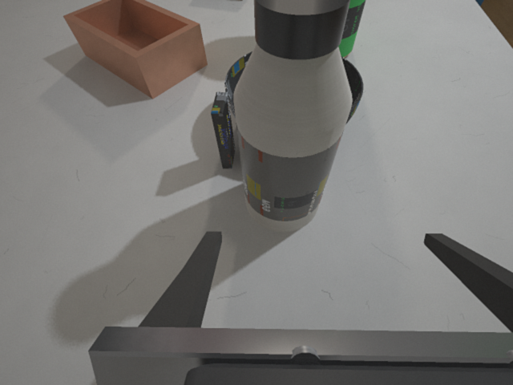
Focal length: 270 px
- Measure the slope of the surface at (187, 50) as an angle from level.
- 90 degrees
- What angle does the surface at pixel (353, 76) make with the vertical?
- 4 degrees
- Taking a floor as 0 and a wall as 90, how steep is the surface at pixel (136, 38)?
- 0 degrees
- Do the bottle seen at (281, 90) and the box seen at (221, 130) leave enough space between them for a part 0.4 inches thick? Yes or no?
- yes
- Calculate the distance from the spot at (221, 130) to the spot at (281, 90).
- 3.1 inches
